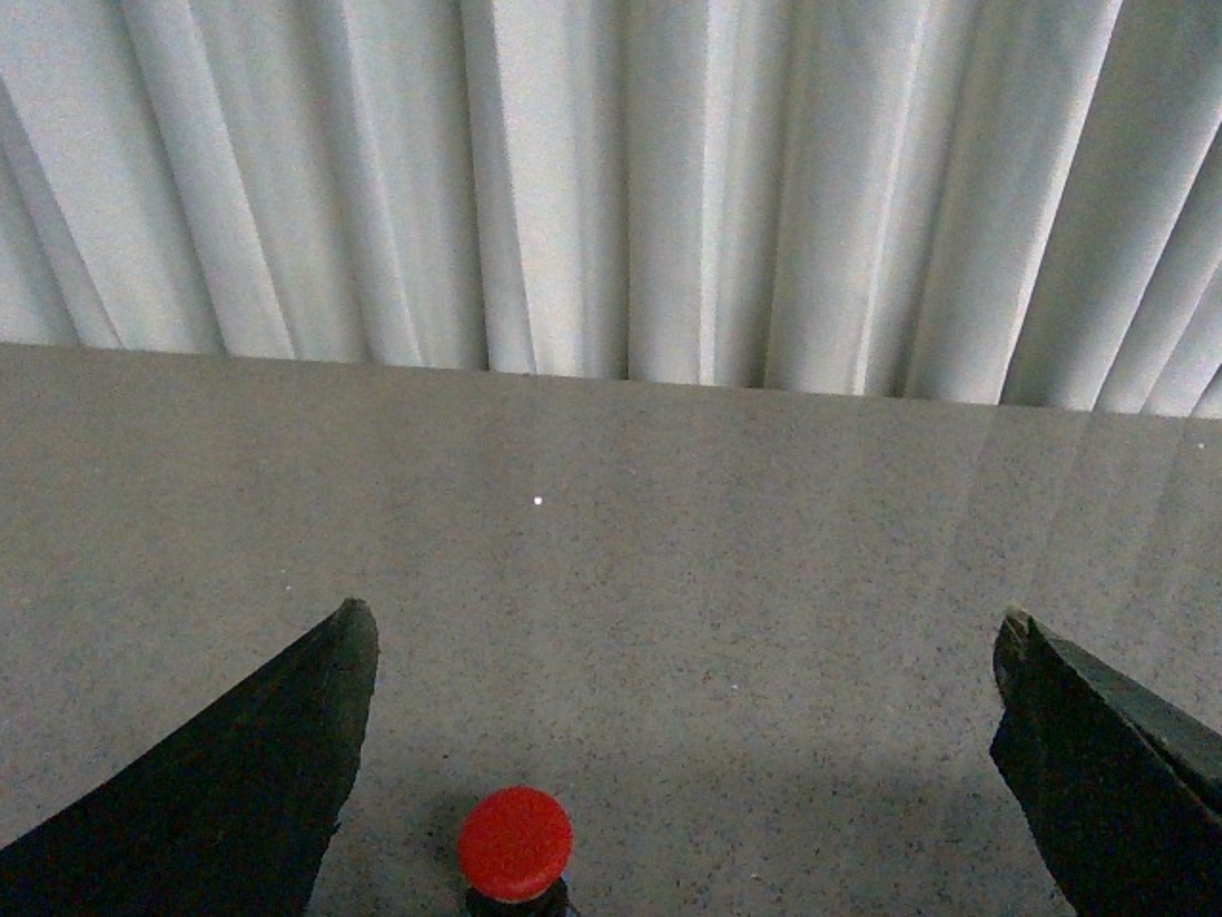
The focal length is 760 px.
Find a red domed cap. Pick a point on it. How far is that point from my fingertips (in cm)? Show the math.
Where the fingertips would meet: at (677, 630), depth ~ 10.2 cm
Red domed cap: at (512, 839), depth ~ 25.2 cm
Ahead = object depth - fingertip depth = 25.2 - 10.2 = 15.0 cm
Right of the fingertips ~ -4.1 cm
Down from the fingertips ~ 10.1 cm
Distance = sqrt(ahead**2 + right**2 + down**2) = sqrt(15.0**2 + (-4.1)**2 + 10.1**2) = 18.5 cm
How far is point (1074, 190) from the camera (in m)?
0.584
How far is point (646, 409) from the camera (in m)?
0.683
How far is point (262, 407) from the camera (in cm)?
68.4
